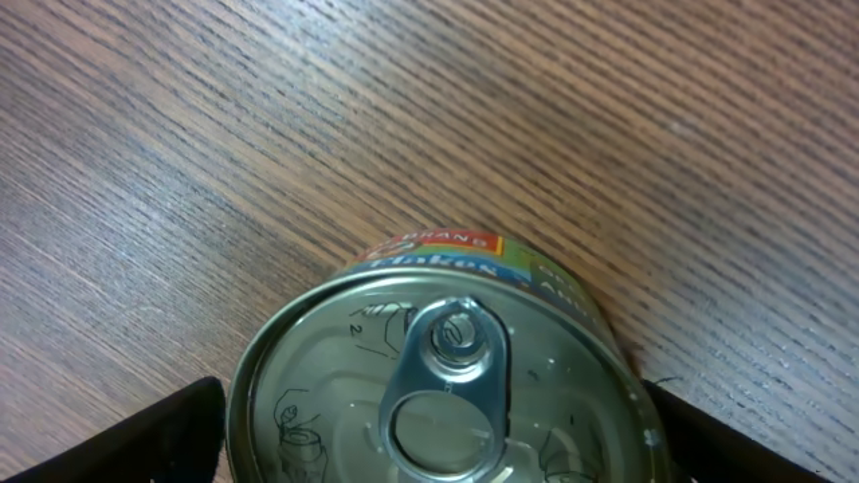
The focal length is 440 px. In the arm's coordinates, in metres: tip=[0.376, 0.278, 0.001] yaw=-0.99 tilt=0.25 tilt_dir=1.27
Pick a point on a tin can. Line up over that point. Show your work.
Tin can: pixel (443, 383)
Spot straight below the gripper: (424, 400)
Error right in the picture ≈ 0.007 m
Error up in the picture ≈ 0.017 m
Picture right, in the arm's axes = (cos(yaw), sin(yaw)) = (cos(-0.99), sin(-0.99)) = (0.549, -0.836)
Picture up, in the arm's axes = (-sin(yaw), cos(yaw)) = (0.836, 0.549)
Move = error right × picture right + error up × picture up = 0.007 × (0.549, -0.836) + 0.017 × (0.836, 0.549) = (0.018, 0.003) m
Goal = tip + move = (0.376, 0.278) + (0.018, 0.003) = (0.394, 0.281) m
Distance to move = √(0.018² + 0.003²) = 0.018 m
Lined up before moving (within 0.02 m)? 0.018 < 0.02, so yes
